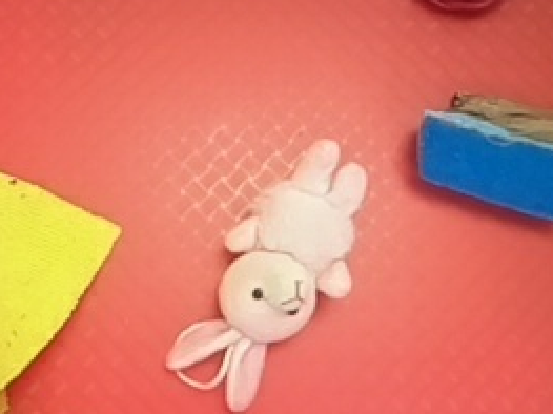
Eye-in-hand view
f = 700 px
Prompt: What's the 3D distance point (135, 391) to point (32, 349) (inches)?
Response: 1.8

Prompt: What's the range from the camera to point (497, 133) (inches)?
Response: 11.8

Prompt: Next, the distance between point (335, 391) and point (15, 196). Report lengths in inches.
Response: 6.3

